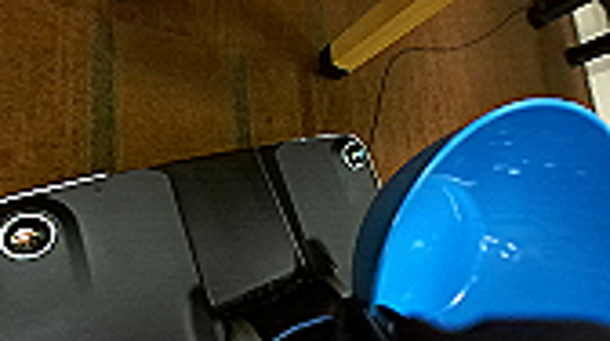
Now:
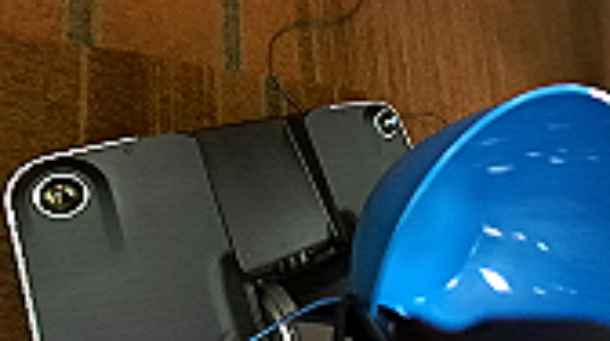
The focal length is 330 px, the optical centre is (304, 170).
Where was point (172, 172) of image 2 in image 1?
[143, 208]
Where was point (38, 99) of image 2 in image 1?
[4, 128]
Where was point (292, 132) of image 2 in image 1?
[262, 163]
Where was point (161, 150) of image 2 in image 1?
[132, 186]
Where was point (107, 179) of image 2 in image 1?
[75, 217]
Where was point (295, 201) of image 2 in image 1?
[265, 232]
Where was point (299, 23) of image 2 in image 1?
[273, 53]
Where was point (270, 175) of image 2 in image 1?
[241, 208]
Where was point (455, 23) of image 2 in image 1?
[421, 54]
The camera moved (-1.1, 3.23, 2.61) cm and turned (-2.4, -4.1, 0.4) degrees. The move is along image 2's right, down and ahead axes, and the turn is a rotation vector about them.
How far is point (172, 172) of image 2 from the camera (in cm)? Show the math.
In image 1: (143, 208)
Lens distortion: small
With the camera's turn undone = (143, 208) rotated by (2.4, 4.1, -0.4) degrees = (172, 194)
Shift in y = 194 − 172 = 22 px
Pixels from centre = 194 − 170 = 24 px
Depth = (focal length × move down − pixels from centre × move ahead) ÷ shift = (330 × 3.23 − 24 × 2.61) ÷ 22 = (1065.9 − 62.64) ÷ 22 = 1003.26 ÷ 22 = 45.6 cm
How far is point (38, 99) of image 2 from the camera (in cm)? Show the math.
In image 1: (4, 128)
Lens distortion: small
With the camera's turn undone = (4, 128) rotated by (2.4, 4.1, -0.4) degrees = (43, 119)
Shift in y = 119 − 99 = 20 px
Pixels from centre = 119 − 170 = -51 px
Depth = (focal length × move down − pixels from centre × move ahead) ÷ shift = (330 × 3.23 − (-51) × 2.61) ÷ 20 = (1065.9 − (-133.11)) ÷ 20 = 1199.01 ÷ 20 = 60.0 cm
